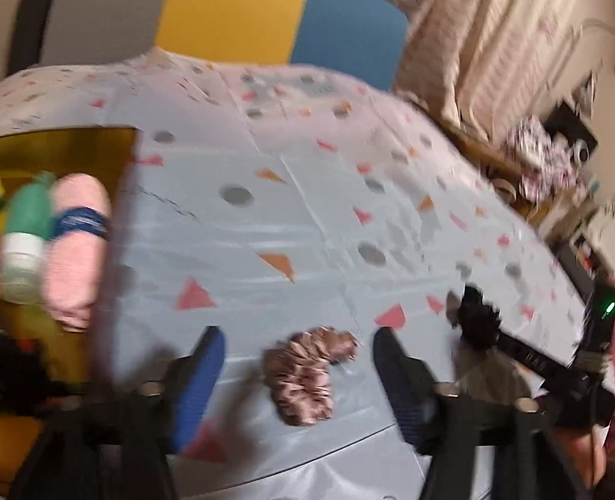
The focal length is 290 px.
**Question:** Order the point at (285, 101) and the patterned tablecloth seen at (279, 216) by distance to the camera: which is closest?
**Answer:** the patterned tablecloth seen at (279, 216)

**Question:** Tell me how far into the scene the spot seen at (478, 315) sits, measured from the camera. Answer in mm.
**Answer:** 246 mm

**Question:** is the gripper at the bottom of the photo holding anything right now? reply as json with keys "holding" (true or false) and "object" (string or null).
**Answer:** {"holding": false, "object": null}

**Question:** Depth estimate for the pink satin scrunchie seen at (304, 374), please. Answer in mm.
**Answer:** 162 mm

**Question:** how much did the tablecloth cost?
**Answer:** can't tell from a photo

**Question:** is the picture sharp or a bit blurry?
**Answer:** it's fairly blurry, especially around the edges and in the background.

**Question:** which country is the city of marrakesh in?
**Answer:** morocco

